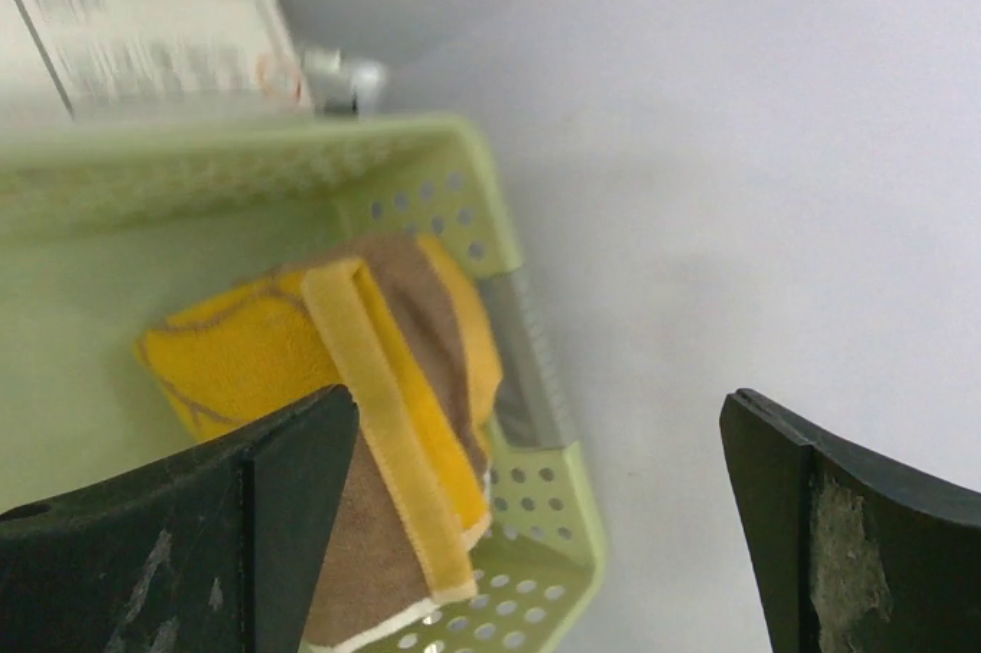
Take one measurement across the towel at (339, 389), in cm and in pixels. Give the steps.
Actual size ~ 12.2 cm
Endpoints: (280, 267), (442, 603)
Apparent size = sqrt((442 - 280)**2 + (603 - 267)**2) = 373 px
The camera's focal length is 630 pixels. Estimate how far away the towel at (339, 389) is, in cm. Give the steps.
Depth = focal length * actual size / apparent size = 630 * 12.2 / 373 = 20.6 cm
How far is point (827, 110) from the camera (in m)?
0.208
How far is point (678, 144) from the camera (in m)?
0.239
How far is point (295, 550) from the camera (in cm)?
11.6
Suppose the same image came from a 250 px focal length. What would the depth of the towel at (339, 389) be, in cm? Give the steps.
Depth = focal length * actual size / apparent size = 250 * 12.2 / 373 = 8.2 cm
